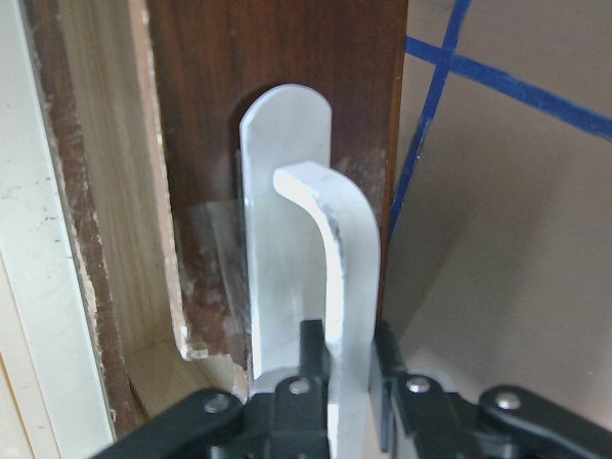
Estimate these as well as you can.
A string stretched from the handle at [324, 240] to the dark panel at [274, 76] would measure 0.046 metres.
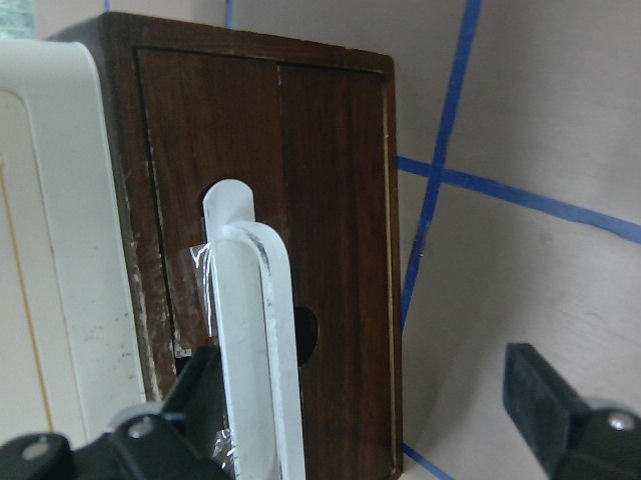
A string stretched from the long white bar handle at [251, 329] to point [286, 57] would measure 0.148 metres.
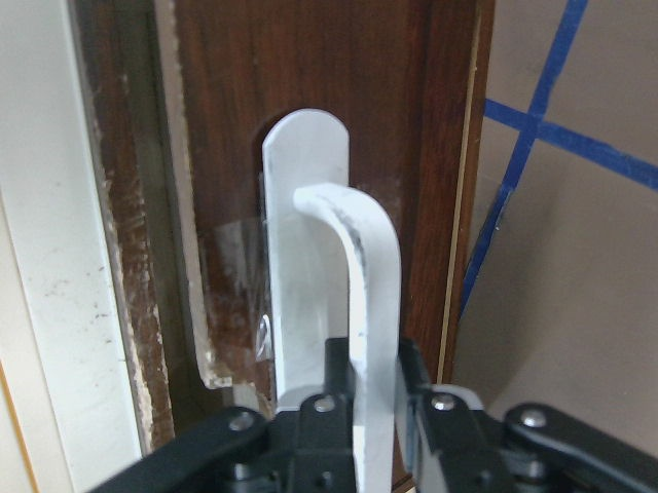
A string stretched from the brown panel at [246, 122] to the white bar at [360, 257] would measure 0.048 metres.
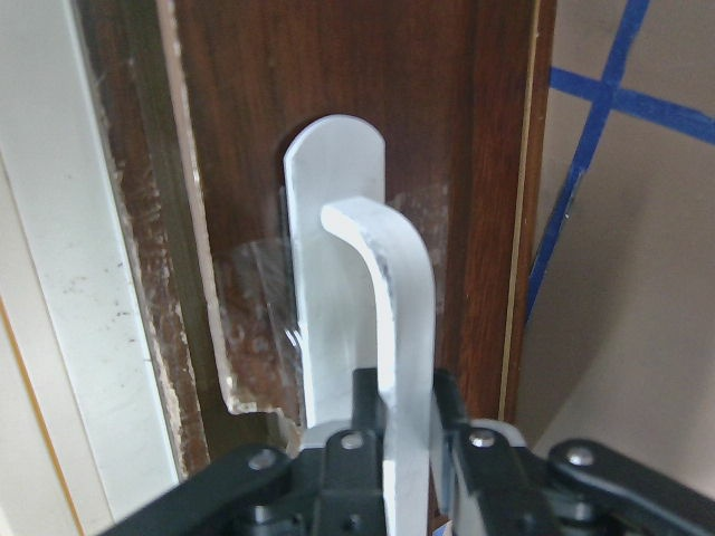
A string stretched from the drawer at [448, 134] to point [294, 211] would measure 0.094 metres.
